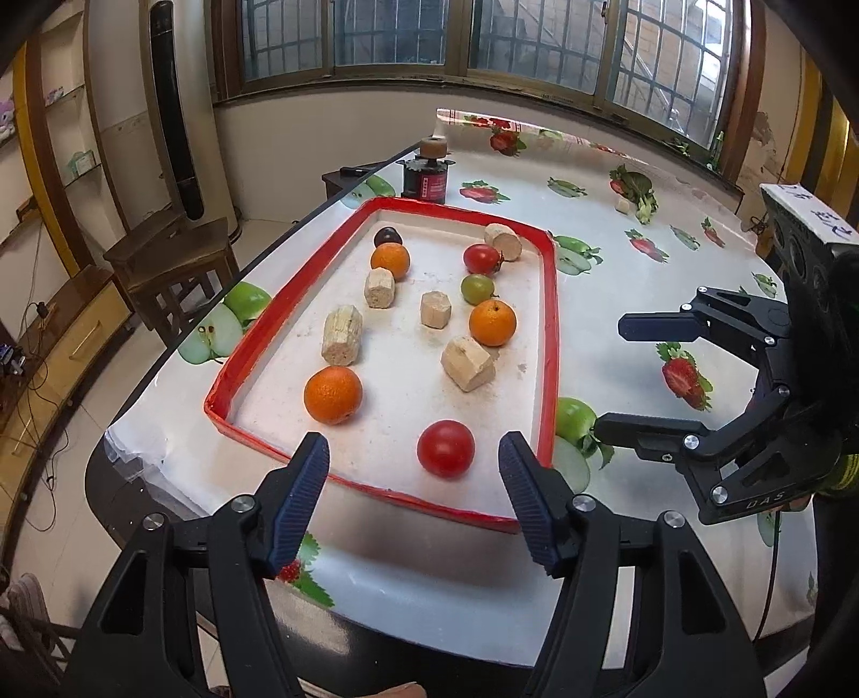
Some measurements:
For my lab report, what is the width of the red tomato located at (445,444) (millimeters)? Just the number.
31
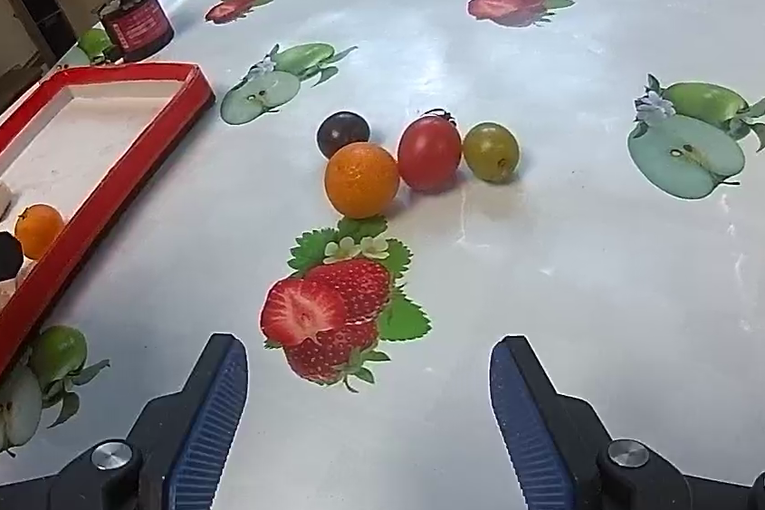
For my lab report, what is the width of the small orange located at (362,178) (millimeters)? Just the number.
34
